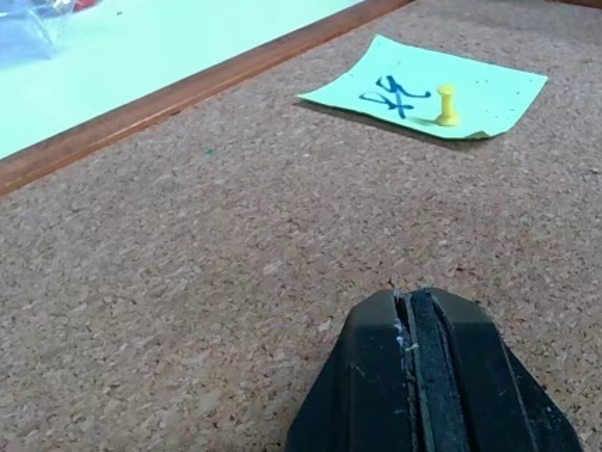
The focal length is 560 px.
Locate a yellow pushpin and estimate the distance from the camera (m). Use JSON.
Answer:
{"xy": [448, 105], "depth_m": 0.184}

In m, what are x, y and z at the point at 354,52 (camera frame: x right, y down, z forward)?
(0.024, -0.076, 0.249)

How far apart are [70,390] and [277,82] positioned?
15.2 centimetres

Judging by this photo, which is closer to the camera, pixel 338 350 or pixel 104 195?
pixel 338 350

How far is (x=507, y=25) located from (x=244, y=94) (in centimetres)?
13.0

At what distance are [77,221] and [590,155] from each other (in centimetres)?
15.5

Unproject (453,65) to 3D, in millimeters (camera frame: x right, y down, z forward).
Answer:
(62, -65, 224)

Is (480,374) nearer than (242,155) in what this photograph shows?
Yes

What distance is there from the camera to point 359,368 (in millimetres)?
68

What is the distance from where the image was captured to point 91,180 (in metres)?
0.186

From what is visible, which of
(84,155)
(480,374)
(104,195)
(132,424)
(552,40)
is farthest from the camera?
(552,40)

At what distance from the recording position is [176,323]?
130 millimetres

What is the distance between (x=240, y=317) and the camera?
5.06 inches

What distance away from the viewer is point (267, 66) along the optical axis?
24.3 cm

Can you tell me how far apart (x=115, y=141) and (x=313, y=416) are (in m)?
0.161

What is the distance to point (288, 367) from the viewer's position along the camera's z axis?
0.379 feet

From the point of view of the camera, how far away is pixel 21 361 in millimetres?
127

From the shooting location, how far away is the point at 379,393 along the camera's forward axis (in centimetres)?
6.4
